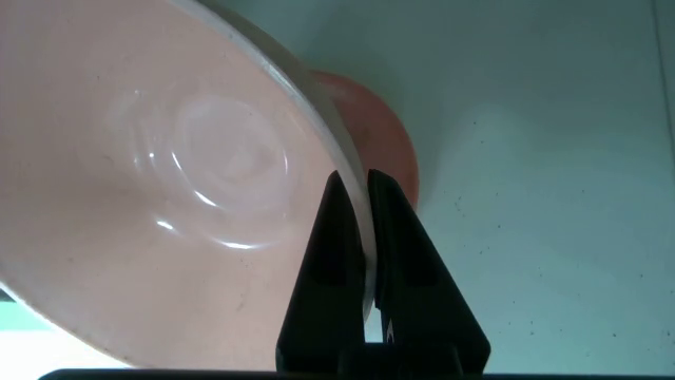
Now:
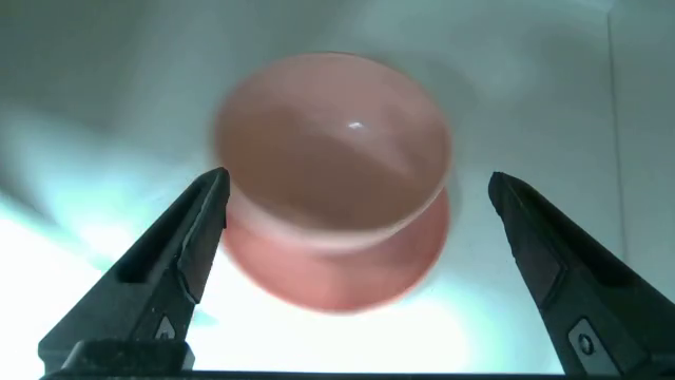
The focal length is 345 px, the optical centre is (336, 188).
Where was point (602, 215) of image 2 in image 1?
[636, 123]
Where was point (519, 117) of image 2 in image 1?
[509, 19]
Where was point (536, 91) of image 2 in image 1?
out of view
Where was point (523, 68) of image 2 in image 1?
out of view
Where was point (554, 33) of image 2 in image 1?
out of view
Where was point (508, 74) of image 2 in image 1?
out of view
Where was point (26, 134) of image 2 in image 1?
out of view
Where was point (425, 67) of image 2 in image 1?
out of view
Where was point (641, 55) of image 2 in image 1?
out of view
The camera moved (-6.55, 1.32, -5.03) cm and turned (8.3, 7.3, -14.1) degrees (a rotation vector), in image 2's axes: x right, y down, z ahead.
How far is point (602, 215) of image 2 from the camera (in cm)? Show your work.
Same point in image 1: (636, 123)
Lens distortion: small
Without the rotation = (636, 123) rotated by (-8.3, -7.3, 14.1) degrees = (566, 239)
Parallax in x = 566 - 602 = -36 px
Pixels from centre = 566 - 336 = 230 px
Depth = (focal length * move right - pixels from centre * move ahead) / parallax = (345 * (-6.55) - 230 * (-5.03)) / (-36) = (-2259.75 - (-1156.9)) / (-36) = -1102.85 / (-36) = 30.6 cm
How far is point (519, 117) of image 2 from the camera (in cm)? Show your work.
Same point in image 1: (509, 19)
Lens distortion: small
Without the rotation = (509, 19) rotated by (-8.3, -7.3, 14.1) degrees = (477, 121)
Parallax in x = 477 - 519 = -42 px
Pixels from centre = 477 - 336 = 141 px
Depth = (focal length * move right - pixels from centre * move ahead) / parallax = (345 * (-6.55) - 141 * (-5.03)) / (-42) = (-2259.75 - (-709.23)) / (-42) = -1550.52 / (-42) = 36.9 cm
